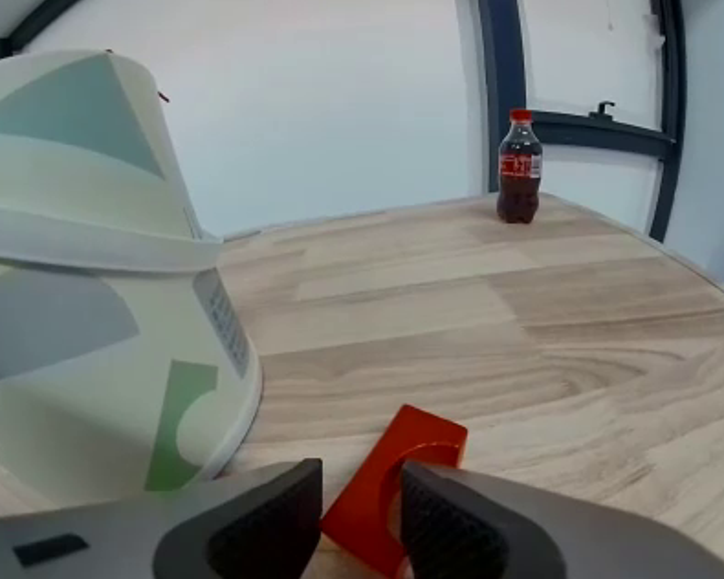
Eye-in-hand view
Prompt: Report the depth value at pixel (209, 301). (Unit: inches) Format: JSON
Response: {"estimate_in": 5.1}

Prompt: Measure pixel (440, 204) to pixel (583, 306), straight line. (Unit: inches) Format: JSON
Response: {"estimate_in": 15.0}

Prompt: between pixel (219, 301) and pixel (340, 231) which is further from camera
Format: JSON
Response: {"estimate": "pixel (340, 231)"}

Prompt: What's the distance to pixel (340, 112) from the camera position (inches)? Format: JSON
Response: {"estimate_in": 30.8}

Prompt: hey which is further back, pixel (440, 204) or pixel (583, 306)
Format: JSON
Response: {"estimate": "pixel (440, 204)"}

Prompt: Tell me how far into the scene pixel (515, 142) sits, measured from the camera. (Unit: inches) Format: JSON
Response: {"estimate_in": 13.4}

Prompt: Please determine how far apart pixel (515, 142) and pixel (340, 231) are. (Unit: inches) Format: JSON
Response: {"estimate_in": 11.6}

